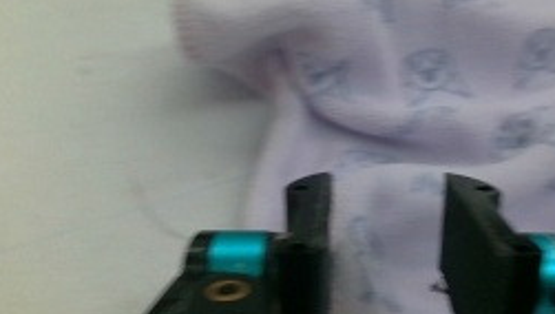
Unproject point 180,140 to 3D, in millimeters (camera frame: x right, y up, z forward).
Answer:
(-33, 5, 173)

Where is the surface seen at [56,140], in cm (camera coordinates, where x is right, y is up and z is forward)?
(-7.3, 0.5, 17.3)

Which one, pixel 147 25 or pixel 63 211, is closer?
pixel 63 211

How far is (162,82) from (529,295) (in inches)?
6.22

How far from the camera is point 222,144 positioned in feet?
0.57

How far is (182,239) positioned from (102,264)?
2.2 centimetres

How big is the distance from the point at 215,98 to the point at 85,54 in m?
0.06

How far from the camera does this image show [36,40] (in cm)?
20.8

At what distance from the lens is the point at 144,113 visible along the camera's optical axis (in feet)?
0.60

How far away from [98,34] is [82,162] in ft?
0.23

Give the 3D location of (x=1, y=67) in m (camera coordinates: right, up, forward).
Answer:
(-0.102, 0.033, 0.197)

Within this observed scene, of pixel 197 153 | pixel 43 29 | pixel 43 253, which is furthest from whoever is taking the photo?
pixel 43 29

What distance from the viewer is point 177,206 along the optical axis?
15.5 cm

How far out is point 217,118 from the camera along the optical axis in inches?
7.12

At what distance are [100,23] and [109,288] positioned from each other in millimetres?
127

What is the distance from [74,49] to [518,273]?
19.0 cm

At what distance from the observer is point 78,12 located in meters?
0.22

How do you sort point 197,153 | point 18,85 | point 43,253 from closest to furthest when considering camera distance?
point 43,253, point 197,153, point 18,85

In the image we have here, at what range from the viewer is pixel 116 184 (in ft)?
0.53

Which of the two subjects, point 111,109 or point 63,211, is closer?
point 63,211

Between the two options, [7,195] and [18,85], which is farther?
[18,85]

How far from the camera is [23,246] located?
0.14 metres

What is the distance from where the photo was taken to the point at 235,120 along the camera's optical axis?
18.1 cm
